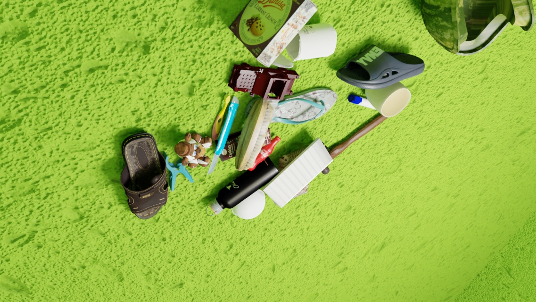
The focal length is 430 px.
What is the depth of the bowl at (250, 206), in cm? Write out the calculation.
Edges: (233, 214), (264, 192)
Actual size parallel to the image plane ≈ 11.1 cm
Apparent size = √((264 − 233)² + (214 − 192)²) = 38 px
Depth = focal length × actual size / apparent size = 430 × 11.1 / 38 = 125.6 cm
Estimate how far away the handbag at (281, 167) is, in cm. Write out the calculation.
Edges: (289, 152), (296, 197)
Actual size parallel to the image plane ≈ 13.3 cm
Apparent size = √((296 − 289)² + (197 − 152)²) = 46 px
Depth = focal length × actual size / apparent size = 430 × 13.3 / 46 = 124.3 cm
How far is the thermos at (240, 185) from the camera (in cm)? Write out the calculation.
Edges: (211, 208), (274, 164)
Actual size parallel to the image plane ≈ 21.2 cm
Apparent size = √((274 − 211)² + (208 − 164)²) = 77 px
Depth = focal length × actual size / apparent size = 430 × 21.2 / 77 = 118.4 cm
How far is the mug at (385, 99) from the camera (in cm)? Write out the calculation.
Edges: (369, 101), (410, 92)
Actual size parallel to the image plane ≈ 11.8 cm
Apparent size = √((410 − 369)² + (101 − 92)²) = 42 px
Depth = focal length × actual size / apparent size = 430 × 11.8 / 42 = 120.8 cm
